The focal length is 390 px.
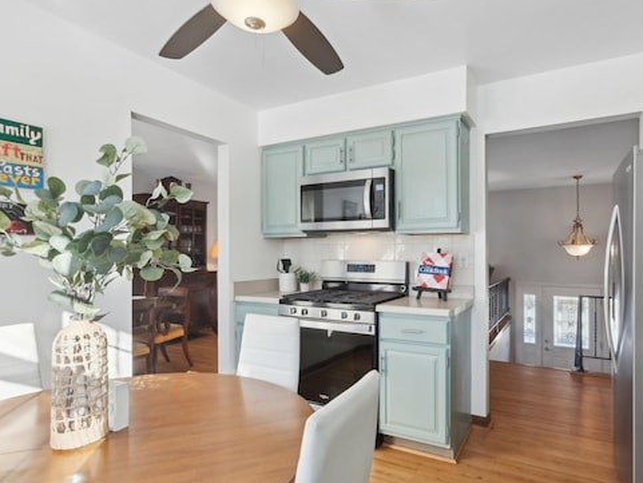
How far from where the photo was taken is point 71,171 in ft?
7.27

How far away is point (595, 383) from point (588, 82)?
2.69 metres

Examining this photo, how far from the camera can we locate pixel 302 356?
8.76ft

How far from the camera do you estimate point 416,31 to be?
2149mm

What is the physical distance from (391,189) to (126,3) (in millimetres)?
1764

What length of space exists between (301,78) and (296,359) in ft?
6.46

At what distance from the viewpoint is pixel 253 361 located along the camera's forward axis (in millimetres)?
1822

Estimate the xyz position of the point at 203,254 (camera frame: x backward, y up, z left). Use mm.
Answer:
(-6089, -218, 1751)

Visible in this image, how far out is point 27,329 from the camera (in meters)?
1.66

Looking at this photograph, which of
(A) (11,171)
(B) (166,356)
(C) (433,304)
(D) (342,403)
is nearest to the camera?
(D) (342,403)

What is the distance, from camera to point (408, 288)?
2911mm

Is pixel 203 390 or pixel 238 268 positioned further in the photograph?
pixel 238 268

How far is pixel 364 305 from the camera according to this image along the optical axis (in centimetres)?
241

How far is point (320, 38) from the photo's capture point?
1.66m

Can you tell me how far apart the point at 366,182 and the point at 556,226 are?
17.1ft

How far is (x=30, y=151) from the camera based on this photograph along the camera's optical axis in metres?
2.06

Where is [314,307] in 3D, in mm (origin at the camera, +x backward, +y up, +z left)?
(-2607, -447, 34)

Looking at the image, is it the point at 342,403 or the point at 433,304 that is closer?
the point at 342,403

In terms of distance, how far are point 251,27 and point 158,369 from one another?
3905 mm

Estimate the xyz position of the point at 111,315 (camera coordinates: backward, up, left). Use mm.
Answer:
(-2323, -426, 1179)

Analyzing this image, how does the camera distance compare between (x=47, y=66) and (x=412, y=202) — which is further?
(x=412, y=202)

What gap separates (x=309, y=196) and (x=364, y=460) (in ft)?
7.85

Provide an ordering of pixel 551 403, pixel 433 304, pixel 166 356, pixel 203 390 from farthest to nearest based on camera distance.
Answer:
1. pixel 166 356
2. pixel 551 403
3. pixel 433 304
4. pixel 203 390
